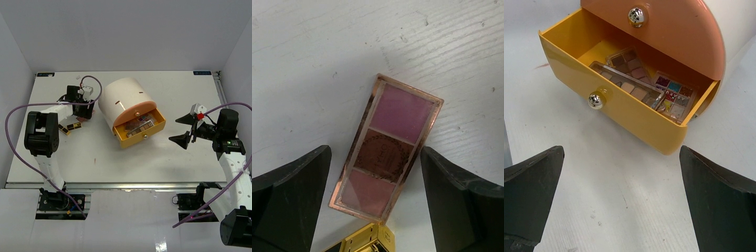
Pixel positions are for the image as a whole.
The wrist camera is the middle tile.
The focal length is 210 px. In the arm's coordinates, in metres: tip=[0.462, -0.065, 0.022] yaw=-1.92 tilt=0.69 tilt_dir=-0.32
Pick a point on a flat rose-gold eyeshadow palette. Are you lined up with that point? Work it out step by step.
Flat rose-gold eyeshadow palette: at (388, 147)
Going straight down, the gripper lands at: (374, 151)
Error right in the image ≈ 0.011 m
Error up in the image ≈ 0.003 m
Image right, in the arm's axes = (cos(yaw), sin(yaw)) = (cos(-1.92), sin(-1.92)) = (-0.342, -0.940)
Image up, in the arm's axes = (-sin(yaw), cos(yaw)) = (0.940, -0.342)
Move = error right × image right + error up × image up = 0.011 × (-0.342, -0.940) + 0.003 × (0.940, -0.342) = (-0.001, -0.011) m
New position = tip + move = (0.462, -0.065) + (-0.001, -0.011) = (0.461, -0.076) m
Distance to move = √((-0.001)² + (-0.011)²) = 0.011 m
Lined up (within 0.02 m)? 0.011 < 0.02, so yes
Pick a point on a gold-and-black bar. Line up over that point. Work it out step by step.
Gold-and-black bar: at (362, 242)
Going straight down, the gripper lands at: (374, 151)
Error right in the image ≈ -0.008 m
Error up in the image ≈ -0.068 m
Image right, in the arm's axes = (cos(yaw), sin(yaw)) = (cos(-1.92), sin(-1.92)) = (-0.342, -0.940)
Image up, in the arm's axes = (-sin(yaw), cos(yaw)) = (0.940, -0.342)
Move = error right × image right + error up × image up = -0.008 × (-0.342, -0.940) + (-0.068) × (0.940, -0.342) = (-0.061, 0.031) m
New position = tip + move = (0.462, -0.065) + (-0.061, 0.031) = (0.401, -0.034) m
Distance to move = √((-0.061)² + 0.031²) = 0.068 m
Lined up to begin with (within 0.02 m)? 0.068 ≥ 0.02, so no
